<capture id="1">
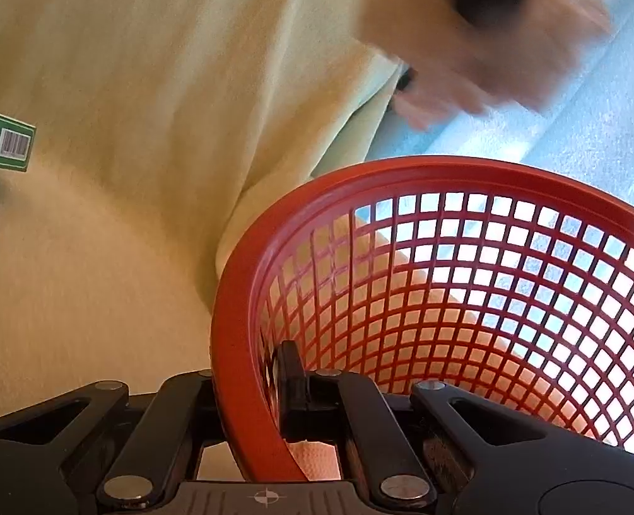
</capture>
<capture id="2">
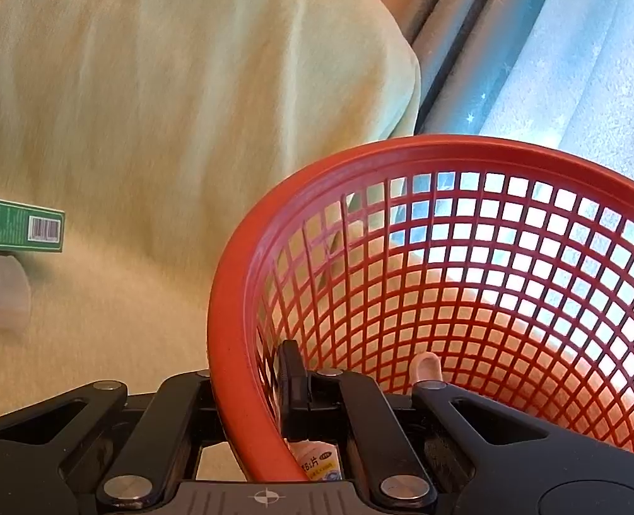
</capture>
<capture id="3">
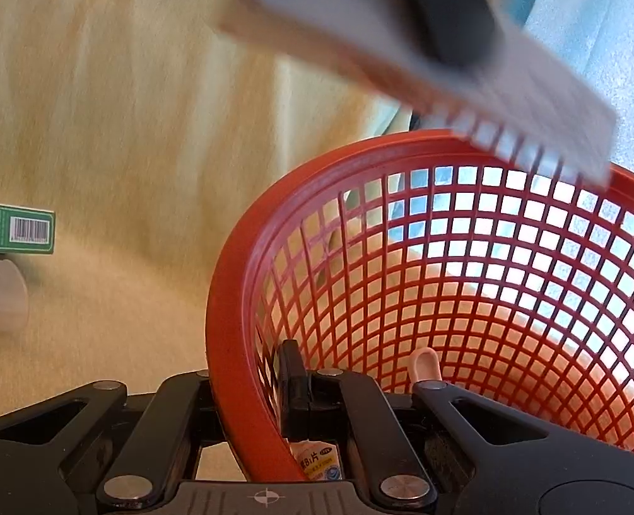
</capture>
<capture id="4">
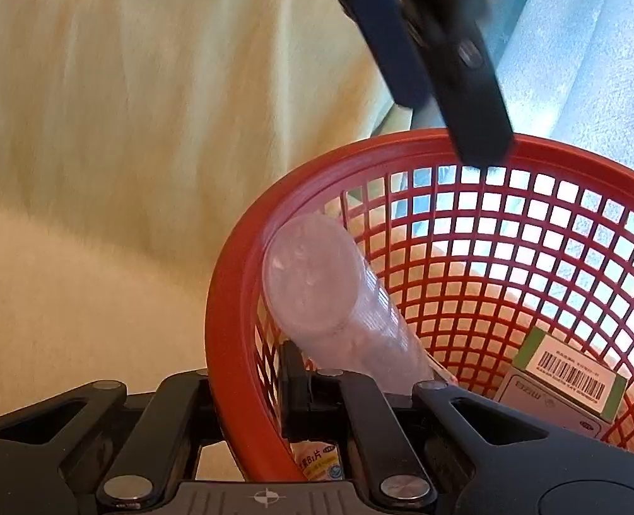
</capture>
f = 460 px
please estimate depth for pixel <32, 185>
16.6 in
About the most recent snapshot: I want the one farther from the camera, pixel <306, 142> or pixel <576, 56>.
Pixel <576, 56>
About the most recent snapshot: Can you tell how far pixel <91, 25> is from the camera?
15.4 in
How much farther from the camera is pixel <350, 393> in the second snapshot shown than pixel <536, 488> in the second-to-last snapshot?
1.3 in
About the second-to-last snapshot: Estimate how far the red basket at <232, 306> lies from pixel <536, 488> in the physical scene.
3.0 in
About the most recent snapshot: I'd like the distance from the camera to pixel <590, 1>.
24.3 in
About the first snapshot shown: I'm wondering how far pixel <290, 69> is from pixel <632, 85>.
18.7 in
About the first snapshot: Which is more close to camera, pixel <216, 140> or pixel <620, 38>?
Pixel <216, 140>
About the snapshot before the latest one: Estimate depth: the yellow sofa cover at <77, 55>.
16.0 in
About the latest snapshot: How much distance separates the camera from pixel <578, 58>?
25.0 in
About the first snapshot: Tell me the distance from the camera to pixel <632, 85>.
20.9 in
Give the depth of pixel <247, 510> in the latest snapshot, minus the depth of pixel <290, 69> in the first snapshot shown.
-16.9 in
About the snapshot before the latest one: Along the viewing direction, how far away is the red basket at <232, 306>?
4.3 in
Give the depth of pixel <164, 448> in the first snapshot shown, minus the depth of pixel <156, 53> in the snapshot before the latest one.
-15.0 in
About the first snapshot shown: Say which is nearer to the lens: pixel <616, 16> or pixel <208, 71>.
Pixel <208, 71>
